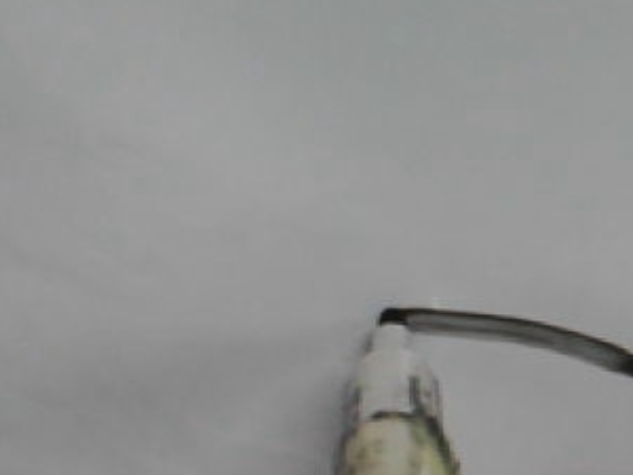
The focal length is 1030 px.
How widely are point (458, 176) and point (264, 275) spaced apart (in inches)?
1.54

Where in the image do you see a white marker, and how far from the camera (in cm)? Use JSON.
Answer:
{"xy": [401, 454], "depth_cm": 12.8}

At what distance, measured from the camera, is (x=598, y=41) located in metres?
0.163

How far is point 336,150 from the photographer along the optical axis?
0.583 feet

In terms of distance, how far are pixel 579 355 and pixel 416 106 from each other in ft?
0.165

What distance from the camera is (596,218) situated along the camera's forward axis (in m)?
0.168

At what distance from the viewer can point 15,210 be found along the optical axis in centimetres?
19.5

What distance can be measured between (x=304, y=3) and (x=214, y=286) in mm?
52

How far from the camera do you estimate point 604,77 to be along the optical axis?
0.537ft

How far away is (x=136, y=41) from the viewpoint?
0.183 m

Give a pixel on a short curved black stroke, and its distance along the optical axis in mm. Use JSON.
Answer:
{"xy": [568, 343], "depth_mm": 173}

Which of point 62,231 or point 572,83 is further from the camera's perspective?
point 62,231

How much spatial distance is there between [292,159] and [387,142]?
0.017 metres

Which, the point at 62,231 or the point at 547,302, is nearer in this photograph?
the point at 547,302

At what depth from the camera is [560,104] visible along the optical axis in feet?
0.546

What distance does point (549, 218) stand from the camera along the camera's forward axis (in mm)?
170

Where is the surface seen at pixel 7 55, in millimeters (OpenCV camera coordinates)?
(-54, -31, 190)

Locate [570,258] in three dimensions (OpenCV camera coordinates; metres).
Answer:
(0.043, 0.003, 0.170)
